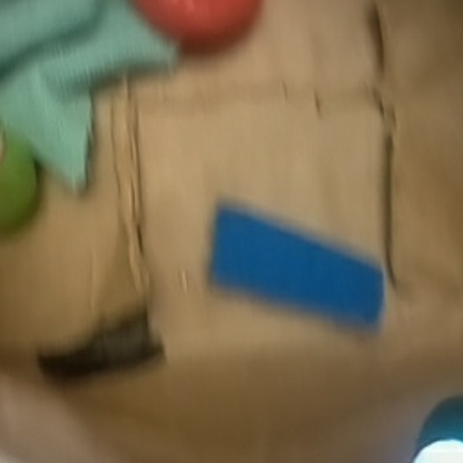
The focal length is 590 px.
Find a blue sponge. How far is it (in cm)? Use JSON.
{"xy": [297, 268], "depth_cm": 23.5}
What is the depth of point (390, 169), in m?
0.25
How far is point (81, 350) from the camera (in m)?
0.25
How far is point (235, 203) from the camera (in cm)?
25.5
